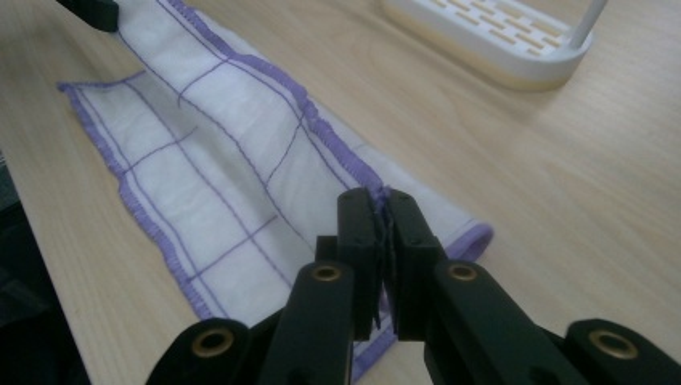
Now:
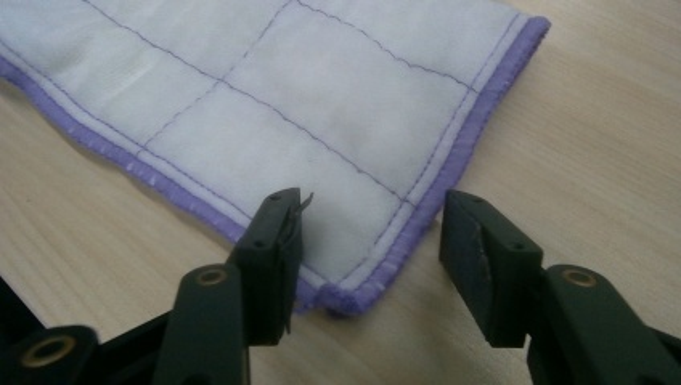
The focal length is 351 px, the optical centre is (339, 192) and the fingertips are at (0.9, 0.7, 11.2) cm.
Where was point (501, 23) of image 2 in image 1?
[463, 218]
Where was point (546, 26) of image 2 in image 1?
[489, 233]
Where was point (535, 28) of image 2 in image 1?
[479, 235]
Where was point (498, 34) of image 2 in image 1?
[460, 223]
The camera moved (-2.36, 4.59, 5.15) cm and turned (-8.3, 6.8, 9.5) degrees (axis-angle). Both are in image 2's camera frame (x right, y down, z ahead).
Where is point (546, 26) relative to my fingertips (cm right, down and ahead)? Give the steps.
Match in image 1: (489, 233)
Lens distortion: small
Without the rotation = (489, 233) rotated by (8.3, -6.8, -9.5) degrees = (442, 161)
Shift in y = 161 − 26 = 135 px
Pixels from centre = 161 − 192 = -31 px
Depth = (focal length × move down − pixels from centre × move ahead) / shift = (351 × 4.59 − (-31) × 5.15) / 135 = (1611.09 − (-159.65)) / 135 = 1770.74 / 135 = 13.1 cm
Right of the camera = (x − centre x) × depth / focal length = (546 − 339) × 13.1 / 351 = 7.7 cm
Down from the camera = (y − centre y) × depth / focal length = (26 − 192) × 13.1 / 351 = -6.2 cm
From the fingertips = (right, down, depth) − fingertips = (7.7, -6.2, 13.1) − (0.9, 0.7, 11.2) = (6.8, -6.9, 1.9) cm
Between the fingers? no
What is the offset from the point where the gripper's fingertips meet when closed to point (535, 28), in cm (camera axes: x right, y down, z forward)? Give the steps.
Match in image 1: (479, 235)
Lens distortion: small
Without the rotation = (479, 235) rotated by (8.3, -6.8, -9.5) degrees = (433, 164)
Shift in y = 164 − 28 = 136 px
Pixels from centre = 164 − 192 = -28 px
Depth = (focal length × move down − pixels from centre × move ahead) / shift = (351 × 4.59 − (-28) × 5.15) / 136 = (1611.09 − (-144.2)) / 136 = 1755.29 / 136 = 12.9 cm
Right of the camera = (x − centre x) × depth / focal length = (535 − 339) × 12.9 / 351 = 7.2 cm
Down from the camera = (y − centre y) × depth / focal length = (28 − 192) × 12.9 / 351 = -6.0 cm
From the fingertips = (right, down, depth) − fingertips = (7.2, -6.0, 12.9) − (0.9, 0.7, 11.2) = (6.3, -6.7, 1.7) cm
Between the fingers? no
